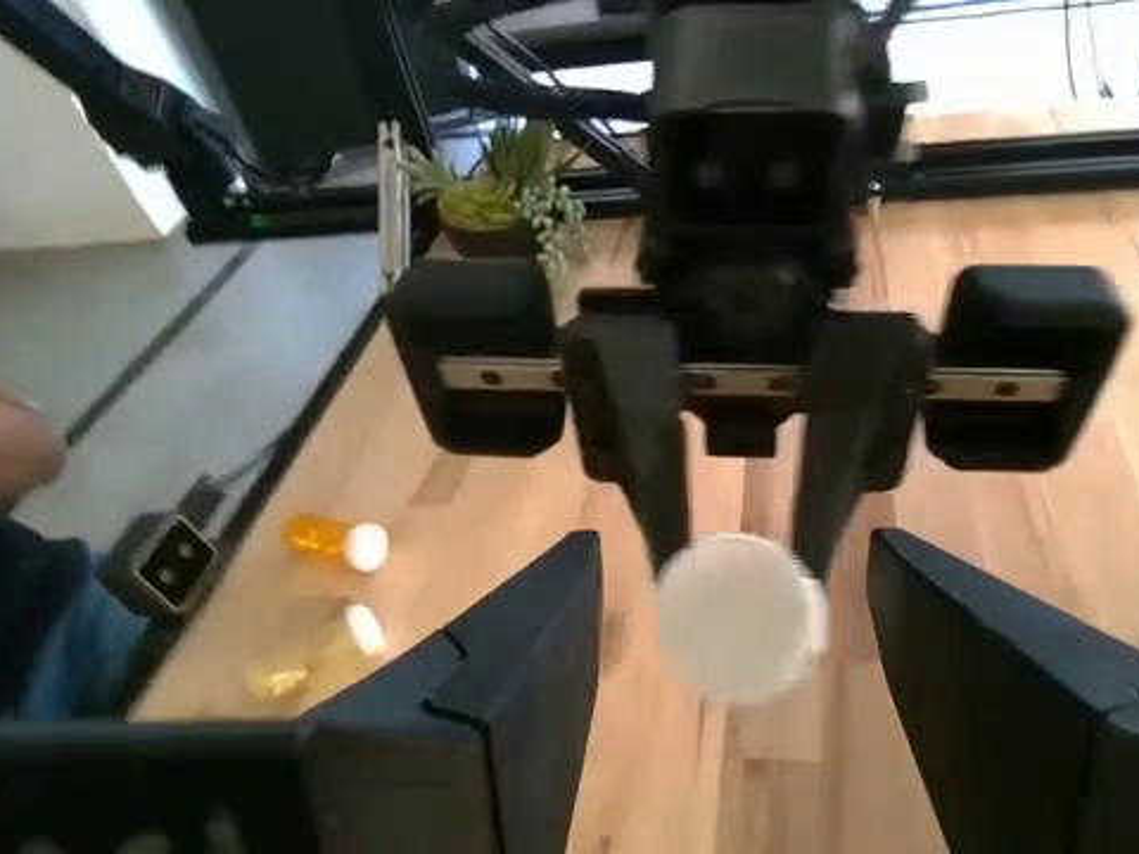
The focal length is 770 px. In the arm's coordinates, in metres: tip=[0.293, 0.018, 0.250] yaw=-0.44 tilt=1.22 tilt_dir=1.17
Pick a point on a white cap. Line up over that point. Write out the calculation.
White cap: pixel (736, 615)
Where the gripper would land: (755, 631)
Offset right in the image ≈ -0.002 m
Offset up in the image ≈ 0.002 m
Image right, in the arm's axes = (cos(yaw), sin(yaw)) = (cos(-0.44), sin(-0.44)) = (0.905, -0.426)
Image up, in the arm's axes = (-sin(yaw), cos(yaw)) = (0.426, 0.905)
Move = offset right × image right + offset up × image up = -0.002 × (0.905, -0.426) + 0.002 × (0.426, 0.905) = (-0.001, 0.003) m
Goal = tip + move = (0.293, 0.018) + (-0.001, 0.003) = (0.292, 0.021) m
Length of the move = √((-0.001)² + 0.003²) = 0.003 m
Lined up before moving (within 0.02 m)? 0.003 < 0.02, so yes
